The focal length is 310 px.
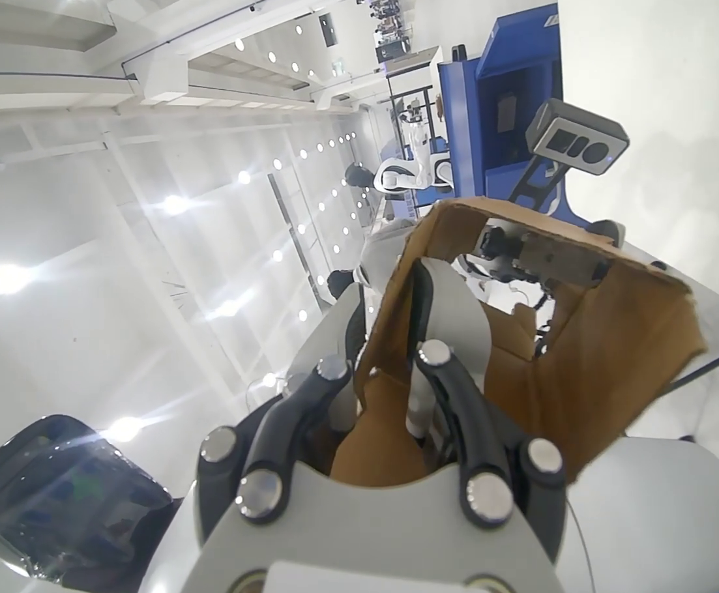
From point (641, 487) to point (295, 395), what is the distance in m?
0.432

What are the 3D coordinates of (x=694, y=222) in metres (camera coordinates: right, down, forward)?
(0.391, -0.085, 0.325)

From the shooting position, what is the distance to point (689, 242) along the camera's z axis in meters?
0.339

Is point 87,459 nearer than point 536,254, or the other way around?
point 536,254

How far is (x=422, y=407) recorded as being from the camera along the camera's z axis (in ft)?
0.301

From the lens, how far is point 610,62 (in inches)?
15.66

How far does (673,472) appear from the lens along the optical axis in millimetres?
313

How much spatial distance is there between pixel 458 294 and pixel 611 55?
0.552 m

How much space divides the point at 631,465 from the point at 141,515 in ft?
1.979

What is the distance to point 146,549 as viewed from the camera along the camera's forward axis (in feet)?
1.256

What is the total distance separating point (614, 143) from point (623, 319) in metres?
0.162

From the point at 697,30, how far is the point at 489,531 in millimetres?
484

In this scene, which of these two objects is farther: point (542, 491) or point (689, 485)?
point (689, 485)

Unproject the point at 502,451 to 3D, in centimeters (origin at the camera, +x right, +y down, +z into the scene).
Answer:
(3.2, 3.4, 6.8)

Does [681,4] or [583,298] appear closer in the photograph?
[583,298]

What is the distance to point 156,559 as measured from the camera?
0.317 metres

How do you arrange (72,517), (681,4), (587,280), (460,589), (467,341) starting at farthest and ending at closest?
(72,517)
(681,4)
(587,280)
(467,341)
(460,589)

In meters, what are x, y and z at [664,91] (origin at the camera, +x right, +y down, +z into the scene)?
(0.362, -0.242, 0.319)

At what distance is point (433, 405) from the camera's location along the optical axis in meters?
0.089

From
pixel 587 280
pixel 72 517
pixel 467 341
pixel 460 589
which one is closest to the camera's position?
pixel 460 589

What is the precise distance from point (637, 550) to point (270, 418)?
404 millimetres

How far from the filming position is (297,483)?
2.57 inches

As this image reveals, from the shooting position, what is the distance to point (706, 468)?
302 millimetres
